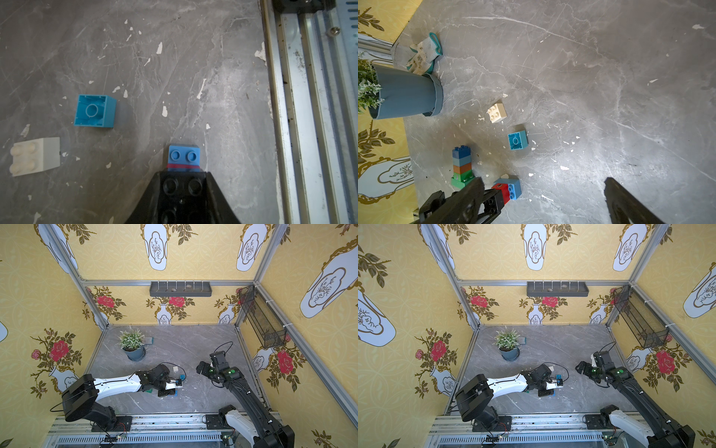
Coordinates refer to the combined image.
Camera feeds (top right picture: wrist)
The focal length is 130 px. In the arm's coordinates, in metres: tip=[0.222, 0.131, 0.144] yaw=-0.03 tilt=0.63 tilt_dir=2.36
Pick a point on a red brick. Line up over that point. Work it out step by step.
Red brick: at (502, 189)
Spot straight below the gripper: (579, 140)
Offset right in the image ≈ -0.141 m
Offset up in the image ≈ -0.102 m
Image right, in the arm's axes = (cos(yaw), sin(yaw)) = (cos(-0.03), sin(-0.03)) = (1.000, -0.030)
Image up, in the arm's axes = (-sin(yaw), cos(yaw)) = (0.030, 1.000)
Move = offset right × image right + offset up × image up = -0.141 × (1.000, -0.030) + (-0.102) × (0.030, 1.000) = (-0.144, -0.098) m
New position = tip + move = (0.222, 0.131) + (-0.144, -0.098) = (0.078, 0.033) m
Distance to move = √((-0.144)² + (-0.098)²) = 0.174 m
Already lined up (within 0.02 m)? 0.174 ≥ 0.02, so no
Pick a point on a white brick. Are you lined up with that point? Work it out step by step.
White brick: at (497, 113)
Spot straight below the gripper: (579, 140)
Offset right in the image ≈ -0.172 m
Offset up in the image ≈ 0.039 m
Image right, in the arm's axes = (cos(yaw), sin(yaw)) = (cos(-0.03), sin(-0.03)) = (1.000, -0.030)
Image up, in the arm's axes = (-sin(yaw), cos(yaw)) = (0.030, 1.000)
Move = offset right × image right + offset up × image up = -0.172 × (1.000, -0.030) + 0.039 × (0.030, 1.000) = (-0.171, 0.044) m
New position = tip + move = (0.222, 0.131) + (-0.171, 0.044) = (0.051, 0.175) m
Distance to move = √((-0.171)² + 0.044²) = 0.177 m
Lined up (within 0.02 m)? 0.177 ≥ 0.02, so no
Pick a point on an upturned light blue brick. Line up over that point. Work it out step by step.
Upturned light blue brick: at (517, 140)
Spot straight below the gripper: (579, 140)
Offset right in the image ≈ -0.117 m
Offset up in the image ≈ -0.010 m
Image right, in the arm's axes = (cos(yaw), sin(yaw)) = (cos(-0.03), sin(-0.03)) = (1.000, -0.030)
Image up, in the arm's axes = (-sin(yaw), cos(yaw)) = (0.030, 1.000)
Move = offset right × image right + offset up × image up = -0.117 × (1.000, -0.030) + (-0.010) × (0.030, 1.000) = (-0.117, -0.006) m
New position = tip + move = (0.222, 0.131) + (-0.117, -0.006) = (0.105, 0.125) m
Distance to move = √((-0.117)² + (-0.006)²) = 0.117 m
Already lined up (within 0.02 m)? 0.117 ≥ 0.02, so no
